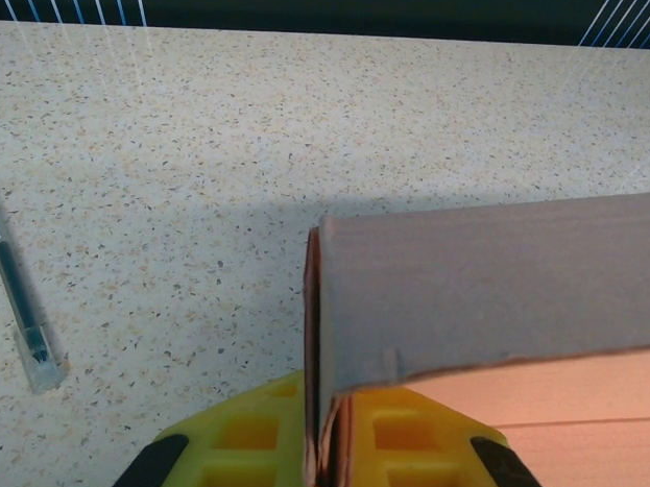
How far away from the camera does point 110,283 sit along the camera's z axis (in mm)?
217

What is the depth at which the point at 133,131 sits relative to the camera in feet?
0.94

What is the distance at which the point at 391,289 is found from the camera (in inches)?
2.97

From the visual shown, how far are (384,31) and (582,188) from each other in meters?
0.27

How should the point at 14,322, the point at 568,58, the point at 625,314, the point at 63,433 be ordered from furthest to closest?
the point at 568,58
the point at 14,322
the point at 63,433
the point at 625,314

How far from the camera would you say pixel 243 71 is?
35.0cm

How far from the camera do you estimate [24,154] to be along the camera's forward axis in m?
0.26

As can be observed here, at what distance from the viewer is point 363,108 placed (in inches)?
13.43

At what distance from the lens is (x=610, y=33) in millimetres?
495

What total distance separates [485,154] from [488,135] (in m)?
0.03

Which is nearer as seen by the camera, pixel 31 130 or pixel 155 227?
pixel 155 227

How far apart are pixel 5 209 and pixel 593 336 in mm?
290

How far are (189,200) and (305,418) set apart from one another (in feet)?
0.71

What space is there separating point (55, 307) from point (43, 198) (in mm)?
78

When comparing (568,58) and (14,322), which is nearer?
(14,322)

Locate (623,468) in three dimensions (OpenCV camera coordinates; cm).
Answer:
(13.0, 9.8, 17.7)

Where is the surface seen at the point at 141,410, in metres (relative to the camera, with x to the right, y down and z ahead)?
(-0.084, 0.076, 0.183)

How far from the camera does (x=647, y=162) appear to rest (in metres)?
0.35

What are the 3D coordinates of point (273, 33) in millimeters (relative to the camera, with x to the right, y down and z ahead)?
(-50, -205, 394)

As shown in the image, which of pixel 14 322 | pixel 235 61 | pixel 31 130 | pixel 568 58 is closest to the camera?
pixel 14 322

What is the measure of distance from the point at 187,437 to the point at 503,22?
0.54 meters

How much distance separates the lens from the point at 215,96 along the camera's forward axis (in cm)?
32.4

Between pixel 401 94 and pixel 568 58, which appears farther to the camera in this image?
pixel 568 58
